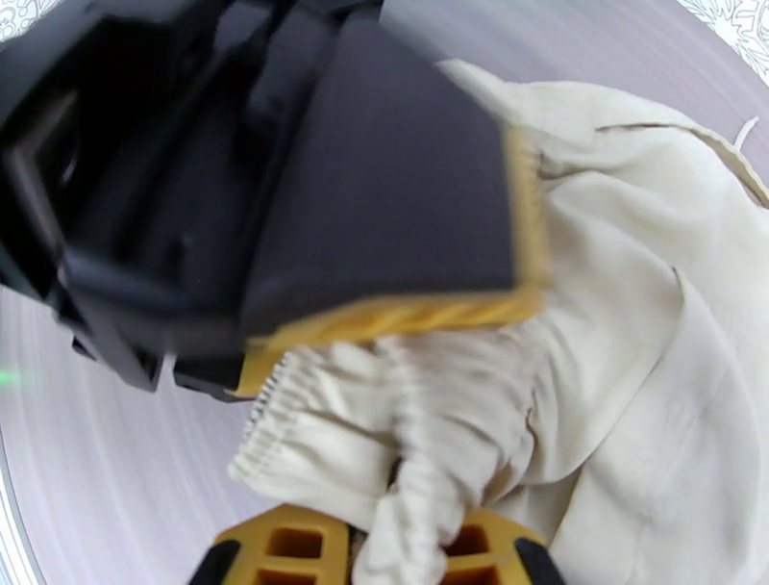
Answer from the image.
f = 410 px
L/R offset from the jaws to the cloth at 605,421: Right 0.069 metres
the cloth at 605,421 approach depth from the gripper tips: 0.023 metres
